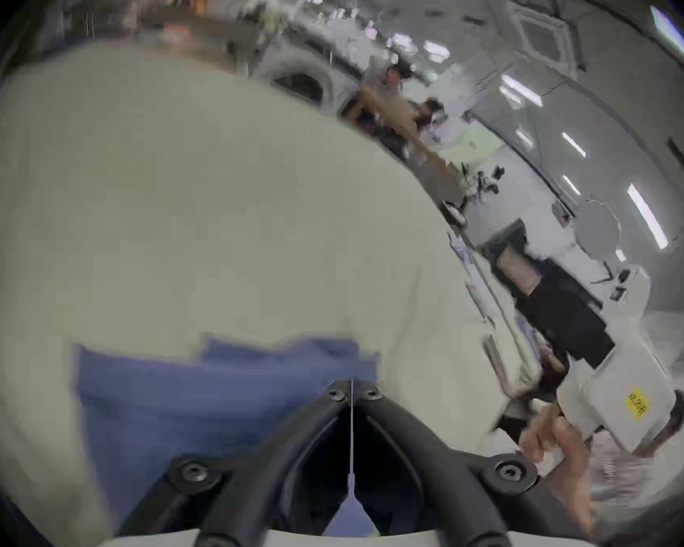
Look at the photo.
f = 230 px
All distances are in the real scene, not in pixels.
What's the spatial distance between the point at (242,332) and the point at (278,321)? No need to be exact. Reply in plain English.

A straight line from the point at (242,332) to the point at (278,321) would be 4 centimetres long.

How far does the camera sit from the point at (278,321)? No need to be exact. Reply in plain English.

The point at (278,321) is at a depth of 19 centimetres.

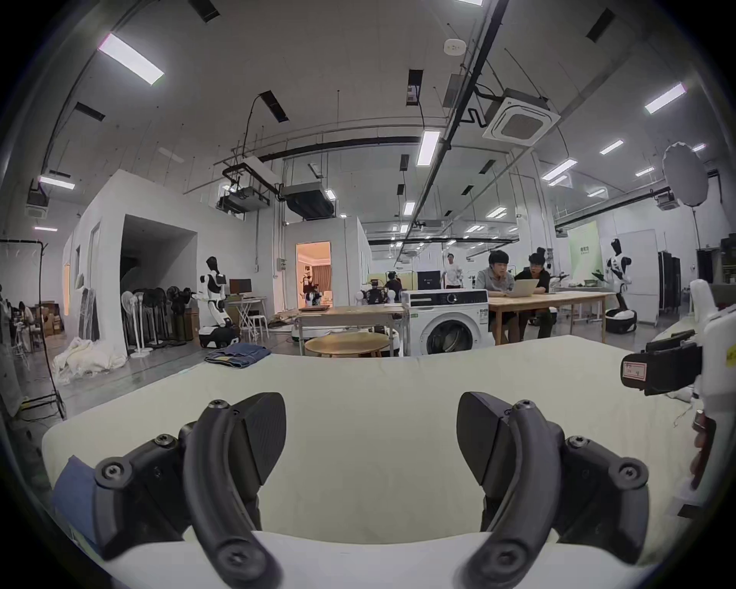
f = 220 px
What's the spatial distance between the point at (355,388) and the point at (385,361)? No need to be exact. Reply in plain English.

A straight line from the point at (355,388) to the point at (385,361) would be 30 centimetres long.

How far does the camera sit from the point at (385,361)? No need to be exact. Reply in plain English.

The point at (385,361) is at a depth of 93 centimetres.

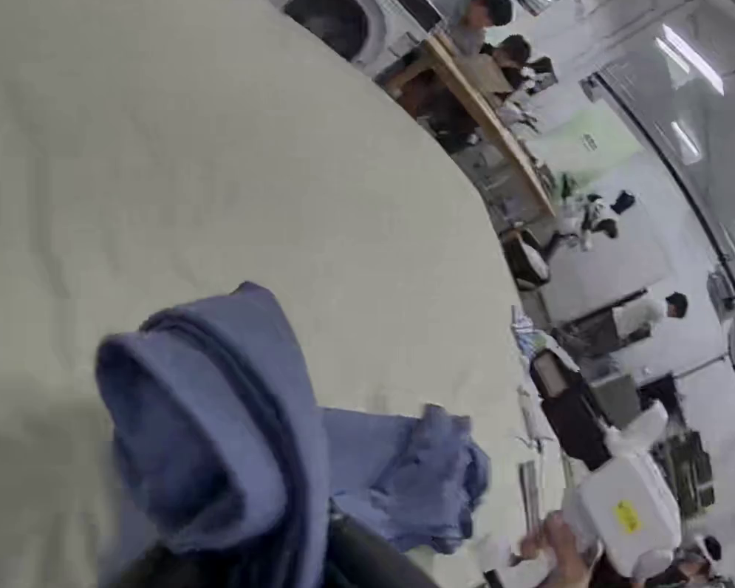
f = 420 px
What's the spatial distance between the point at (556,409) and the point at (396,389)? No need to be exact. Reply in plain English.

A straight line from the point at (556,409) to the point at (396,389) would be 18 centimetres long.

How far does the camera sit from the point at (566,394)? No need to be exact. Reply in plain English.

The point at (566,394) is at a depth of 36 centimetres.

